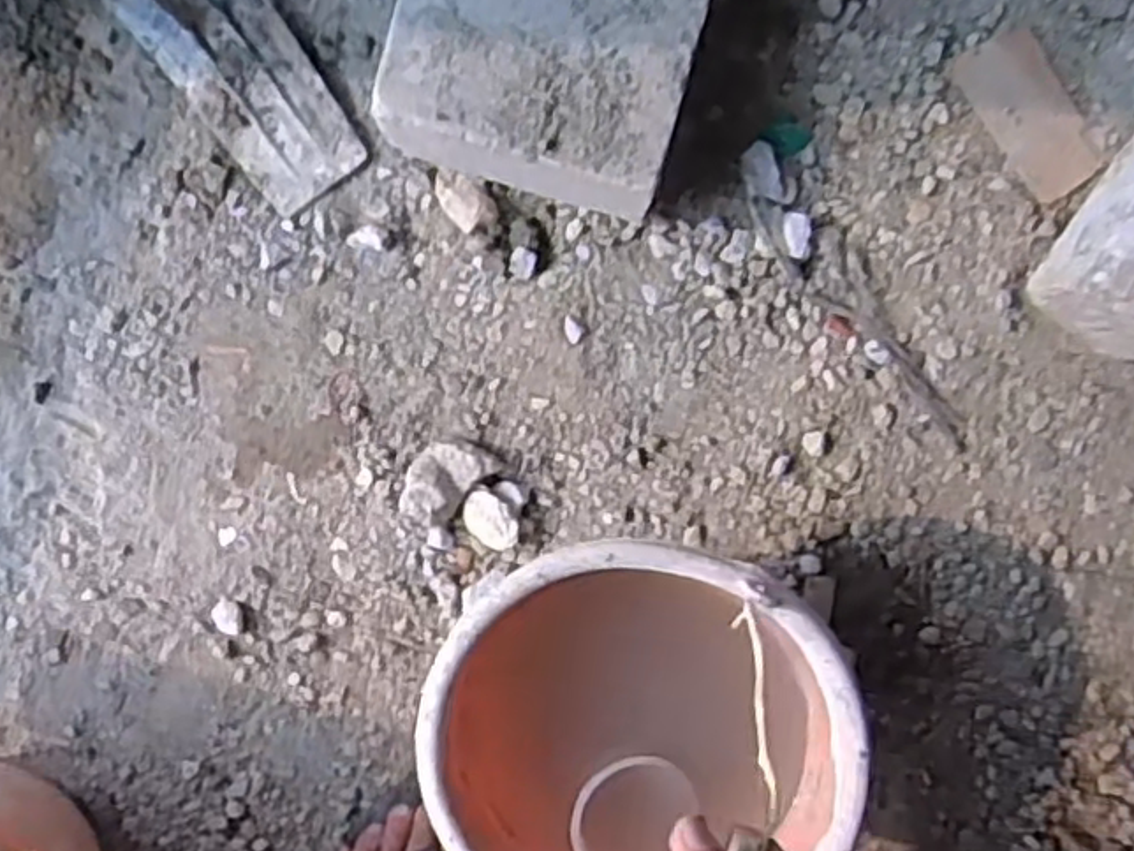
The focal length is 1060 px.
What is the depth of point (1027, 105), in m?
0.83
